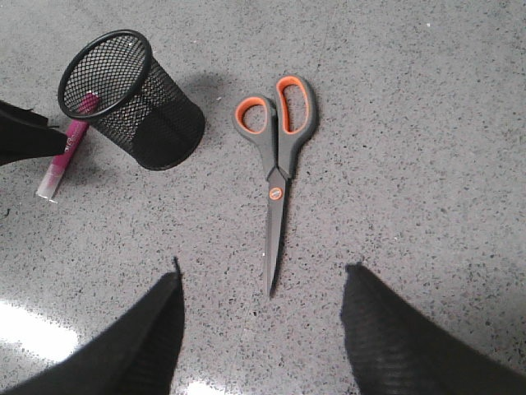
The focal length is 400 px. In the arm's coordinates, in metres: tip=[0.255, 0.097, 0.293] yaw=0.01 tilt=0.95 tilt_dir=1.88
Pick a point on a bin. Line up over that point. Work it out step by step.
Bin: pixel (136, 98)
Going straight down, the gripper lands at: (374, 365)
Gap right in the picture: about -0.134 m
Gap up in the picture: about 0.188 m
Picture right, in the arm's axes = (cos(yaw), sin(yaw)) = (cos(0.01), sin(0.01)) = (1.000, 0.010)
Picture up, in the arm's axes = (-sin(yaw), cos(yaw)) = (-0.010, 1.000)
Move = gap right * picture right + gap up * picture up = -0.134 * (1.000, 0.010) + 0.188 * (-0.010, 1.000) = (-0.136, 0.187) m
Goal = tip + move = (0.255, 0.097) + (-0.136, 0.187) = (0.119, 0.284) m
Distance to move = sqrt((-0.136)^2 + 0.187^2) = 0.231 m
Lined up before moving (within 0.02 m)? 0.231 >= 0.02, so no
